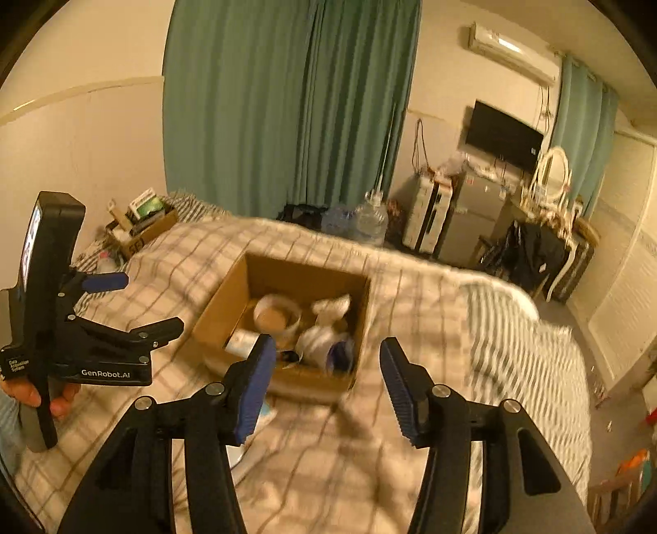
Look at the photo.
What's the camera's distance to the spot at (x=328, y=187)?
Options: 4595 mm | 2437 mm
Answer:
2437 mm
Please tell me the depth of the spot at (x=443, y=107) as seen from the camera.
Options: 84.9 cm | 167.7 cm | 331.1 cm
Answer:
167.7 cm
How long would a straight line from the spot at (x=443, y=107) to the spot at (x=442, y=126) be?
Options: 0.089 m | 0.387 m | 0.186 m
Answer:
0.186 m
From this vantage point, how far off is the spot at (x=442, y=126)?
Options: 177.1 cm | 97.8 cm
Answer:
177.1 cm
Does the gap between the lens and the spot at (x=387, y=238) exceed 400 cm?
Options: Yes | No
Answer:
No
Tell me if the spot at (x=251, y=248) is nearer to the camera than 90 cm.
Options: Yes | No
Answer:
Yes
